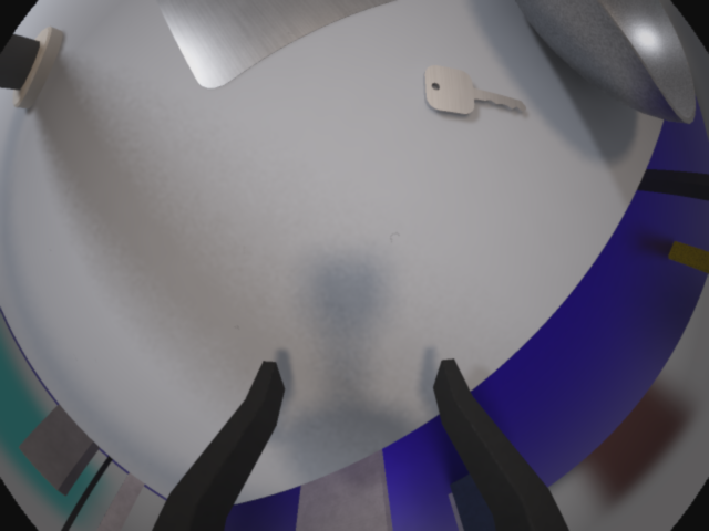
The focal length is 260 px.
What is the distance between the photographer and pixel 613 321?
1.074 m

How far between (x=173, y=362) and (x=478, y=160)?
0.208 meters

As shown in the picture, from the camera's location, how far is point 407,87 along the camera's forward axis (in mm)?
94

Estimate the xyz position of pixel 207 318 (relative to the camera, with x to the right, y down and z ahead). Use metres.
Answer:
(-0.079, 0.028, 0.120)

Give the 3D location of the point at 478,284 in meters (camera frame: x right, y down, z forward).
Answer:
(0.062, 0.010, 0.119)

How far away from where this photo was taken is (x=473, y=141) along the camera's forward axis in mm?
100

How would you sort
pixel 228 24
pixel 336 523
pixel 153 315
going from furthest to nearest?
pixel 336 523
pixel 153 315
pixel 228 24

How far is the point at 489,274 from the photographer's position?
118 mm

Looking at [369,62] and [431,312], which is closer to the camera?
[369,62]

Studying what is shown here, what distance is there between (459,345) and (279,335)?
0.096 meters

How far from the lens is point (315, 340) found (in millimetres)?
124

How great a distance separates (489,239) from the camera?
0.113m

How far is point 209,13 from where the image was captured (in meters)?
0.074

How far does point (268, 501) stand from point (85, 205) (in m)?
2.548

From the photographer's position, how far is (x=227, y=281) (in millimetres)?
115

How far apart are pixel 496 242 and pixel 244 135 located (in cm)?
13.0

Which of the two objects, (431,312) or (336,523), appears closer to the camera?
(431,312)

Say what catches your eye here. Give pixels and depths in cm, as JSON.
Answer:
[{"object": "key", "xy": [459, 92], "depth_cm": 9.1}]
